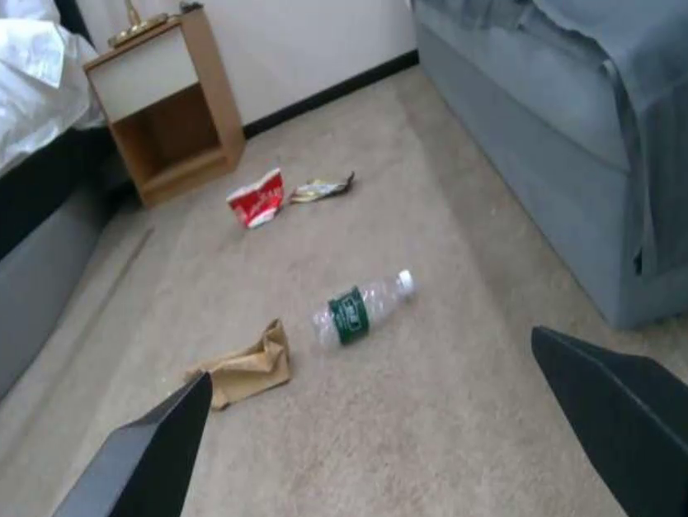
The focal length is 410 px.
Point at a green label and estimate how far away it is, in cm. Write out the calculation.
Position in the image: (349, 310)
Endpoints: (334, 320), (365, 310)
Size in the image = sqrt((365 - 334)**2 + (320 - 310)**2) = 33 px
Actual size ~ 5.2 cm
Depth = focal length * actual size / size in the image = 410 * 5.2 / 33 = 64.6 cm
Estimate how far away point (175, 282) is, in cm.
105.8
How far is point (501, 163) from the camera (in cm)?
81.8
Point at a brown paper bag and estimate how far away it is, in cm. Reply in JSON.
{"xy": [244, 374], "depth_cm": 65.7}
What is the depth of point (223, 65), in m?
1.679
